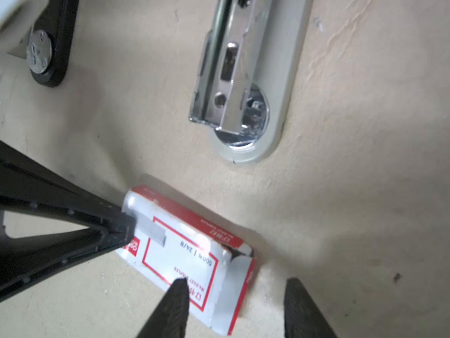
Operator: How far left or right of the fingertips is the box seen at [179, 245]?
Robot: From here, 2.7 cm left.
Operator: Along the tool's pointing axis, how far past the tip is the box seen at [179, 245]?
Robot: Roughly 3.1 cm ahead of the tips.
